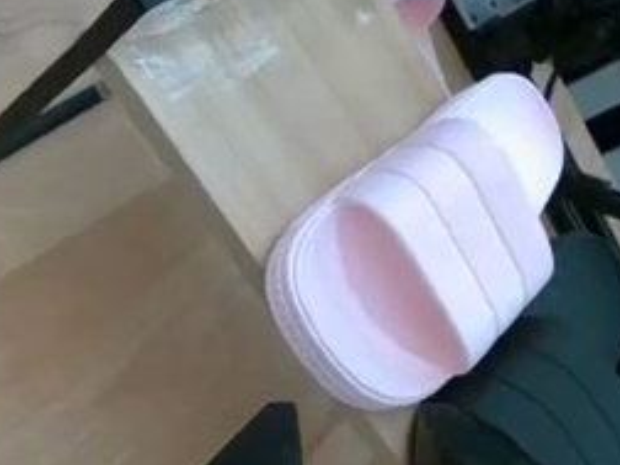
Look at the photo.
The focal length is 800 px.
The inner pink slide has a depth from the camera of 323 millimetres.
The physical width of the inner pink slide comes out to 91 millimetres.
